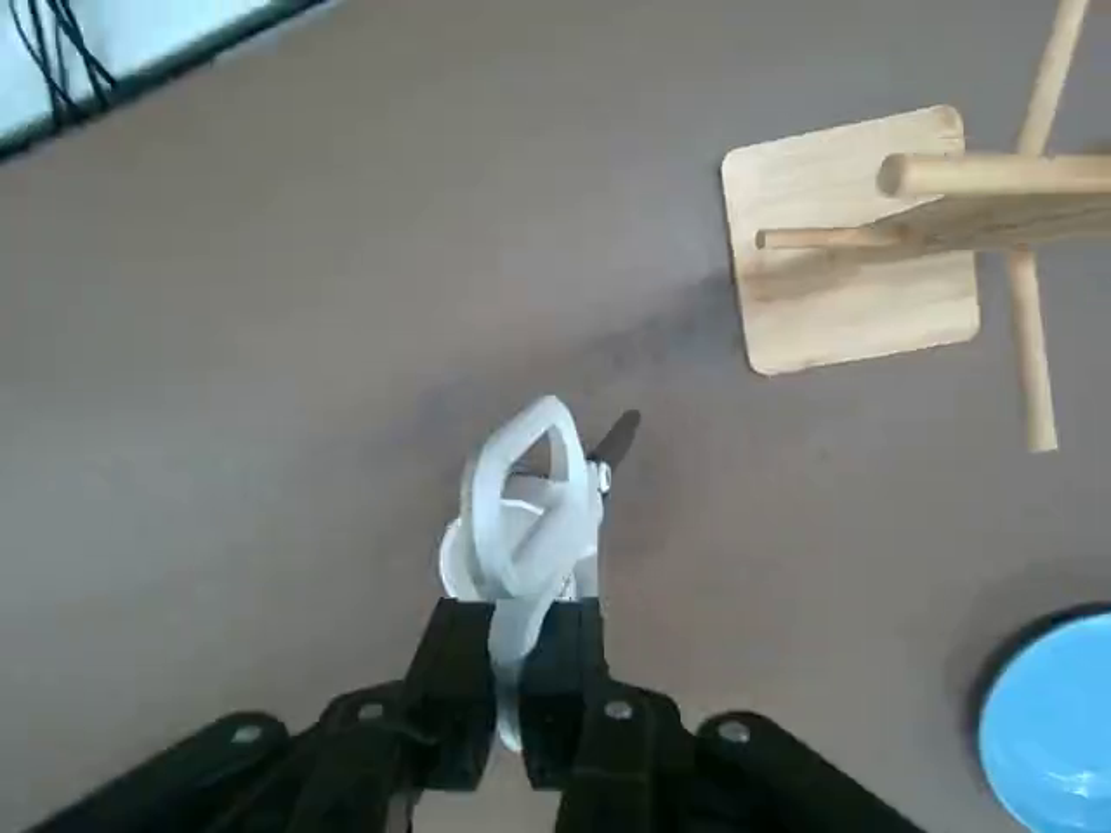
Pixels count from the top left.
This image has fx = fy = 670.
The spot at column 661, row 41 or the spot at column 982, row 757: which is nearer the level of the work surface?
the spot at column 661, row 41
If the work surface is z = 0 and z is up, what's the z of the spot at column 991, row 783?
roughly 0.026 meters
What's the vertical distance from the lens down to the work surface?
roughly 0.509 meters
